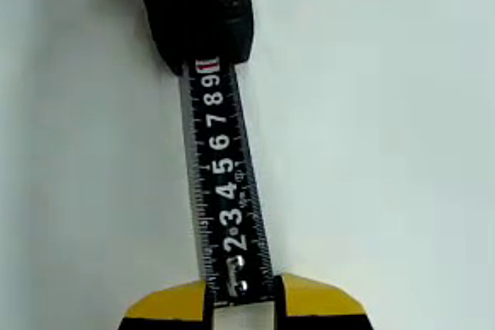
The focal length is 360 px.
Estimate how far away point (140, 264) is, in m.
0.132
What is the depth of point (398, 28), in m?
0.173
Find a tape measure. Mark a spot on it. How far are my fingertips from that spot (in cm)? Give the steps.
Where the fingertips would meet: at (260, 278), depth ≈ 12.5 cm
Tape measure: at (237, 269), depth ≈ 11.1 cm
Forward = object depth − fingertip depth = 11.1 − 12.5 = -1.4 cm
Right of the fingertips ≈ -0.8 cm
Down from the fingertips ≈ -1.0 cm
Straight-line distance = √(forward² + right² + down²) = √((-1.4)² + (-0.8)² + (-1.0)²) = 1.9 cm
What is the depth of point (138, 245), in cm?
13.6
